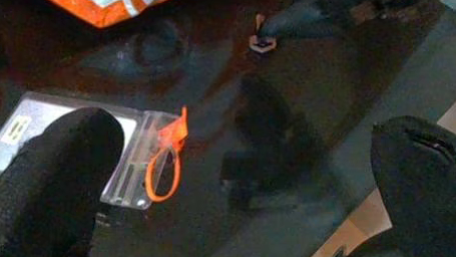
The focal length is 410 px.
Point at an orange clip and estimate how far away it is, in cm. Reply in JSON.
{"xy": [171, 137], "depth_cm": 23.8}
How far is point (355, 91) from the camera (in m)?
0.28
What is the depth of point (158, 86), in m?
0.27
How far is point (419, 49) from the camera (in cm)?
31.4
